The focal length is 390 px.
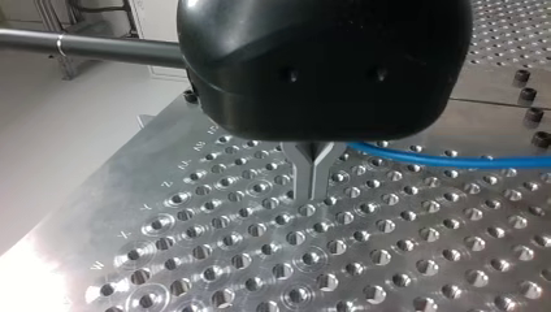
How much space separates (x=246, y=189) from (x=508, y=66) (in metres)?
0.250

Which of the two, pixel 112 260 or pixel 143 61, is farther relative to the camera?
pixel 143 61

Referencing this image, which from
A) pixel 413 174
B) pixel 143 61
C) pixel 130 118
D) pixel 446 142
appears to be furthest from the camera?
pixel 130 118

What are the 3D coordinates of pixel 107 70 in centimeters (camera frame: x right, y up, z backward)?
(-88.4, 49.9, -203.0)

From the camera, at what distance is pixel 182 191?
0.223 m

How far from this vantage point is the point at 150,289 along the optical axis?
173 mm

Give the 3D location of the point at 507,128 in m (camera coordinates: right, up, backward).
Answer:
(0.147, 0.026, -0.256)

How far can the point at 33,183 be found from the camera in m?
1.391

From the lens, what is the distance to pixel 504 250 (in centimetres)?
17.8

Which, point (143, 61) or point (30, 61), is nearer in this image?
point (143, 61)

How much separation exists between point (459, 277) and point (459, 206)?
47mm

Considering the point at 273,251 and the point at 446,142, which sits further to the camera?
the point at 446,142

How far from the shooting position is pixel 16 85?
1.984 metres

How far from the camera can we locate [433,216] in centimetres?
19.7

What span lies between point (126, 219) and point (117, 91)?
1.815 metres

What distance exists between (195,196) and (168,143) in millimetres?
60

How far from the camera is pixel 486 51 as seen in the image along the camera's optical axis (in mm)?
350

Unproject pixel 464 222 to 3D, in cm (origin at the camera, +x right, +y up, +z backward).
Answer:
(9.0, -2.7, -19.3)

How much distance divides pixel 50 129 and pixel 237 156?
1682 mm

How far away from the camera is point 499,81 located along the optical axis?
1.002 feet

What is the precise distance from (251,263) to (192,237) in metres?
0.035

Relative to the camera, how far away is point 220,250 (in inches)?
7.41

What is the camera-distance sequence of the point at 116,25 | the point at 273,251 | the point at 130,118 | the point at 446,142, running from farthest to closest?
1. the point at 116,25
2. the point at 130,118
3. the point at 446,142
4. the point at 273,251
